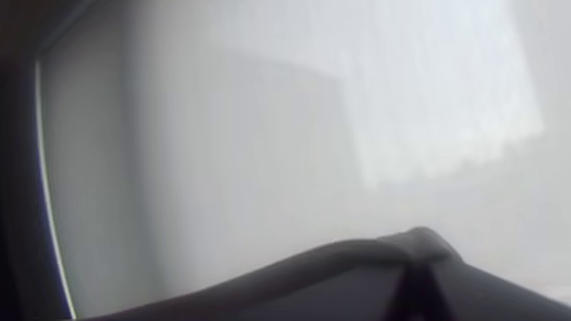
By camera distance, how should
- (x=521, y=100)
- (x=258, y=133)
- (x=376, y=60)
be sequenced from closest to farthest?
(x=521, y=100), (x=376, y=60), (x=258, y=133)

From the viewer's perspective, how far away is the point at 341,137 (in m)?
0.687

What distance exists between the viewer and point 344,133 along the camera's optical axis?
2.243 feet

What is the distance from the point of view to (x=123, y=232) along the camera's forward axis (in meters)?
1.002

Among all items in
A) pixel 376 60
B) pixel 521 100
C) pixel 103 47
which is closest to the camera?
pixel 521 100

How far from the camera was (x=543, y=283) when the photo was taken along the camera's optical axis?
521 millimetres

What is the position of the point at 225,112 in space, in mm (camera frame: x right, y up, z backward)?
(-109, 84, -817)

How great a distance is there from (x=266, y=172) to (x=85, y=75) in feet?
2.108

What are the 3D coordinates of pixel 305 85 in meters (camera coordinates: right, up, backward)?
(0.030, 0.118, -0.722)

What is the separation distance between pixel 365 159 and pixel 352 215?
8.7cm

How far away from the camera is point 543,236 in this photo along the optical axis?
20.45 inches

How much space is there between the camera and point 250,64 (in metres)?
0.786

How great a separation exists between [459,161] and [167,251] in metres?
0.613

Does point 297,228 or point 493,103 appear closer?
point 493,103

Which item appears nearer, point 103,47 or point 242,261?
point 242,261

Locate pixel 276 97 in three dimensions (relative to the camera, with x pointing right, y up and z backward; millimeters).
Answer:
(-17, 102, -754)

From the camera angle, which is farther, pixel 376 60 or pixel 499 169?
pixel 376 60

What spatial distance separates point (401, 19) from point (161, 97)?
51.8 centimetres

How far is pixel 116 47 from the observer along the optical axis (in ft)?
3.351

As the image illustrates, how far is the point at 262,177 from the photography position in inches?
30.31

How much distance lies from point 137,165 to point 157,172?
7.1cm

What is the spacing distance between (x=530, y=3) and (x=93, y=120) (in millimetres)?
981

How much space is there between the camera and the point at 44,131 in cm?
123.8
